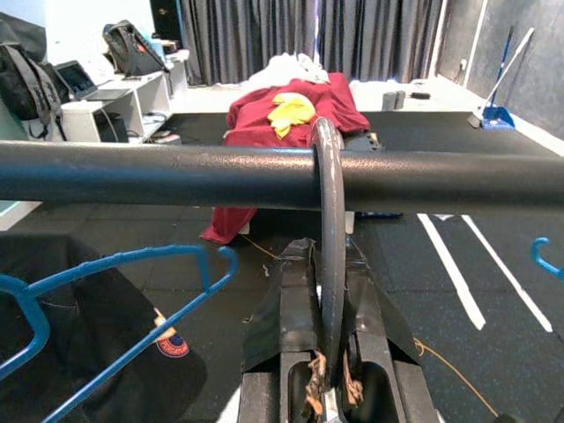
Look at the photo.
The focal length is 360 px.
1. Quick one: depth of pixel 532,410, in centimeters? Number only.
81.7
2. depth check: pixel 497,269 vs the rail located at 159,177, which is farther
pixel 497,269
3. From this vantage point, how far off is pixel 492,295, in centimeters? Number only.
108.5
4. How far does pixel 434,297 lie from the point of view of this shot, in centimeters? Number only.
109.7
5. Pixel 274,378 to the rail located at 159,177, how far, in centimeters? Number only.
8.1
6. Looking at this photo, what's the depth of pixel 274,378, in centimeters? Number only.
6.5
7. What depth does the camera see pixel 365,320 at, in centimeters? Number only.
6.9
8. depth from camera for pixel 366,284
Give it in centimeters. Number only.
7.7
